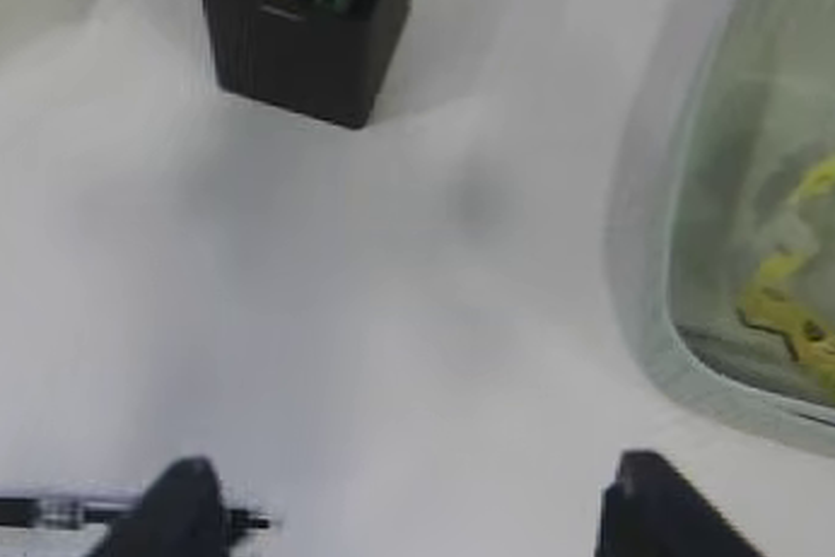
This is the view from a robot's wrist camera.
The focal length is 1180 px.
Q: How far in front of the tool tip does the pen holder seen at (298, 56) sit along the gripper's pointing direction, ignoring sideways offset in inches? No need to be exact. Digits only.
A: 16
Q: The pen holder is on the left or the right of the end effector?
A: left
